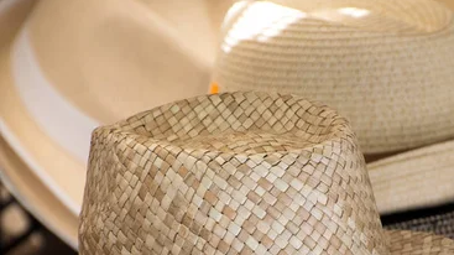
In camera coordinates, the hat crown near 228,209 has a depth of 35.5 inches.
